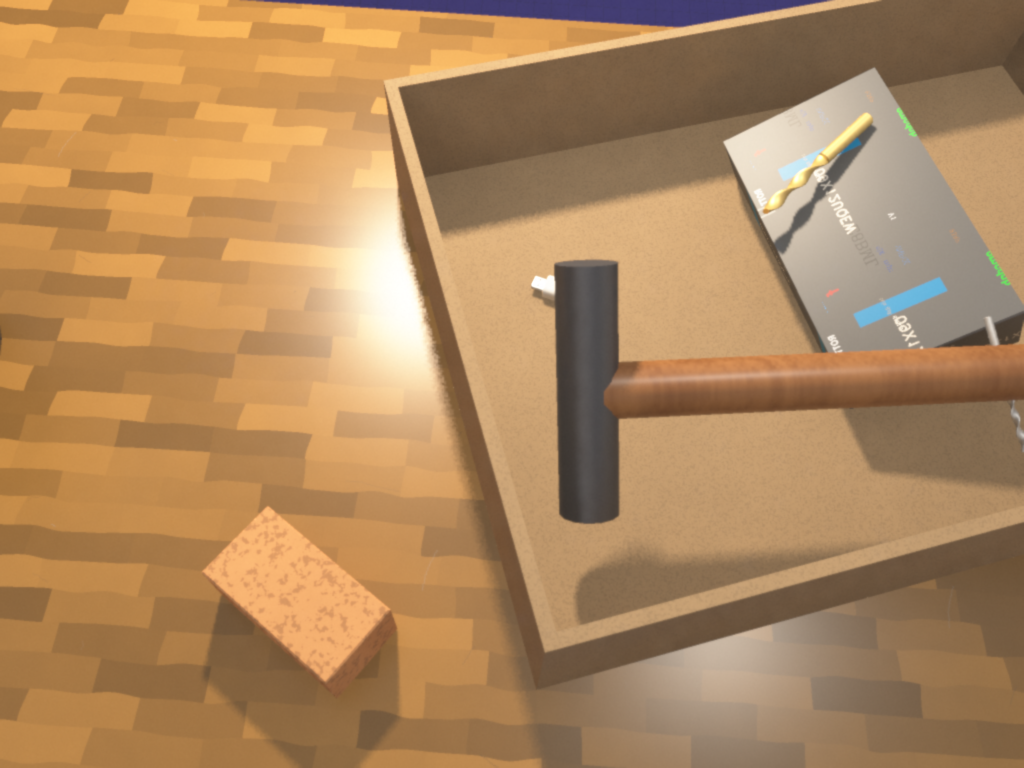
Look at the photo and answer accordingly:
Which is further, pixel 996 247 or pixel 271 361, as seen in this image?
pixel 996 247

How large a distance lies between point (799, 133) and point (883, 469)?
0.18 metres

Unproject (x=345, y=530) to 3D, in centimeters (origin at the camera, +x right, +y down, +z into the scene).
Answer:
(-7.9, 7.0, 44.3)

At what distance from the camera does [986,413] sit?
476 millimetres

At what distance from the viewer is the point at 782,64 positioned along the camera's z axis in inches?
21.27

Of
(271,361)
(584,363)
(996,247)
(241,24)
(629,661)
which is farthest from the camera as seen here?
(241,24)

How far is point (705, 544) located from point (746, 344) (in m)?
0.12

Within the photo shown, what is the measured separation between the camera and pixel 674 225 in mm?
529

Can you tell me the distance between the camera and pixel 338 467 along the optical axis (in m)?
0.46

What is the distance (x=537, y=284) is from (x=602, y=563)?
6.13 inches

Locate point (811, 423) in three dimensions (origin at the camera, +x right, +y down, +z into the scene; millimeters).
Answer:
(152, 20, 471)

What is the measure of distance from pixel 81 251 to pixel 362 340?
16.9cm

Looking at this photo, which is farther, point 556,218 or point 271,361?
point 556,218

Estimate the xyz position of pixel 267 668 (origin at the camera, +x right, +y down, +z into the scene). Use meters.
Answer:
(-0.108, 0.126, 0.412)

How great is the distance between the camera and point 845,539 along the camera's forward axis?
442 millimetres

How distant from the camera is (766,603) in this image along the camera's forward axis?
14.83 inches

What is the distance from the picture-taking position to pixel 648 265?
1.692 ft

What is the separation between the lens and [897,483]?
1.498ft

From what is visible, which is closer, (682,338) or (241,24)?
(682,338)

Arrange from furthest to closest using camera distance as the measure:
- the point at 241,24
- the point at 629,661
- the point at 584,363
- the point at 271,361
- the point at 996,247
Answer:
1. the point at 241,24
2. the point at 996,247
3. the point at 271,361
4. the point at 629,661
5. the point at 584,363

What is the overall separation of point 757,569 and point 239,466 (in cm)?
25.4

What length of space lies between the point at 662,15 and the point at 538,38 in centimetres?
143.0

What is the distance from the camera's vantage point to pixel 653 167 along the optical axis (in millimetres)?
550
